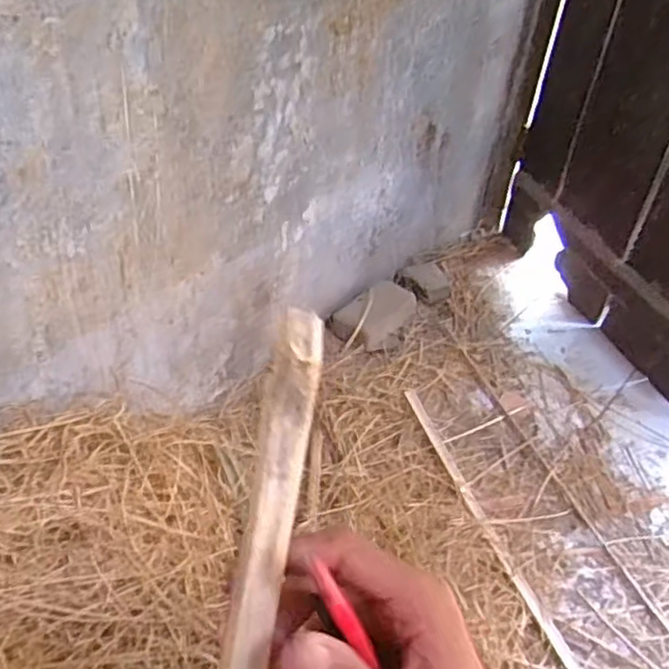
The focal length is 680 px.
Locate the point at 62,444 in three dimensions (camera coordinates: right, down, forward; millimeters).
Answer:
(-376, 152, 935)

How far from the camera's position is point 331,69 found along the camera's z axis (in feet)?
3.733

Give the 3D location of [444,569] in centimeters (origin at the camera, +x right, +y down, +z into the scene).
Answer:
(17.0, 36.1, 104.0)

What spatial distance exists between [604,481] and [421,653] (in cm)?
110.7

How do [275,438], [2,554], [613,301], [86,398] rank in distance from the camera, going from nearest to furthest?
[275,438] < [2,554] < [86,398] < [613,301]

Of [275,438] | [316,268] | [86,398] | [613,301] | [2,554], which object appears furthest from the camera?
[613,301]

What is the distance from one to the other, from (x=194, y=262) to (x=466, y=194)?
35.91 inches

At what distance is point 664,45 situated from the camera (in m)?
1.310

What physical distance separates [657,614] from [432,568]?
0.372 metres

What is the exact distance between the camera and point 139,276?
3.417 ft

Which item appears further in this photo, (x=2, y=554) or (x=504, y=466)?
(x=504, y=466)

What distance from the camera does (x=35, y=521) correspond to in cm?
86.2

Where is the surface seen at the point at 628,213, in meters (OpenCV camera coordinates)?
(0.638, -0.262, 1.464)

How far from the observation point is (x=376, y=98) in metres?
1.284

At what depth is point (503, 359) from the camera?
59.22 inches

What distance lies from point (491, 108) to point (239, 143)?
2.649 ft

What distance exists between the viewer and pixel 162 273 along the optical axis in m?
1.073

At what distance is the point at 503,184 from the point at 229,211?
976 mm

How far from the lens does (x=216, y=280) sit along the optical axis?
46.22 inches

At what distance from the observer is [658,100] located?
4.399ft

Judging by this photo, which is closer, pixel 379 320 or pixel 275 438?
pixel 275 438

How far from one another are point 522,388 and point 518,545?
40.0 cm

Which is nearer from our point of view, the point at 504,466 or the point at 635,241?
the point at 504,466
